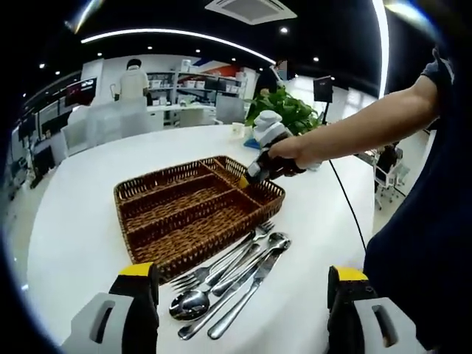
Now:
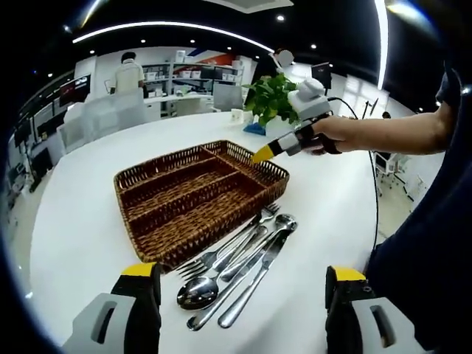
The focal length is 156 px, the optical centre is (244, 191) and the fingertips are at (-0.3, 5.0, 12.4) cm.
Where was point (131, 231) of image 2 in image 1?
[129, 243]
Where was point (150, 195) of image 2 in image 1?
[148, 208]
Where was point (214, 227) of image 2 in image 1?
[208, 244]
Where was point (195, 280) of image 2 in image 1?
[187, 293]
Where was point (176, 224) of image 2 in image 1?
[172, 238]
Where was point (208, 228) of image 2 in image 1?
[201, 245]
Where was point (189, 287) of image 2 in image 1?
[181, 299]
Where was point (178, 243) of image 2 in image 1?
[173, 258]
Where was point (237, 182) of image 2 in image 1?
[233, 199]
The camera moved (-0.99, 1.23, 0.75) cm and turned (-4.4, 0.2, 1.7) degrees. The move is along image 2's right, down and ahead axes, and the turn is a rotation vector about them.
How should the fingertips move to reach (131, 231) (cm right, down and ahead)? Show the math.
Match in image 1: (129, 243)
Lens distortion: too large to triangulate
Depth ≈ 17.6 cm
Right of the camera ≈ -16.3 cm
Down from the camera ≈ 5.9 cm
Offset = (right, down, depth) - fingertips = (-16.3, 5.9, 17.6) - (-0.3, 5.0, 12.4) = (-16.0, 0.9, 5.2) cm
Between the fingers? no
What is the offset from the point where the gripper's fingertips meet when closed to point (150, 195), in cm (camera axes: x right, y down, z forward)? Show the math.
Match in image 1: (148, 208)
Lens distortion: too large to triangulate
Depth ≈ 28.2 cm
Right of the camera ≈ -19.7 cm
Down from the camera ≈ 1.0 cm
Offset = (right, down, depth) - fingertips = (-19.7, 1.0, 28.2) - (-0.3, 5.0, 12.4) = (-19.4, -4.0, 15.8) cm
Between the fingers? no
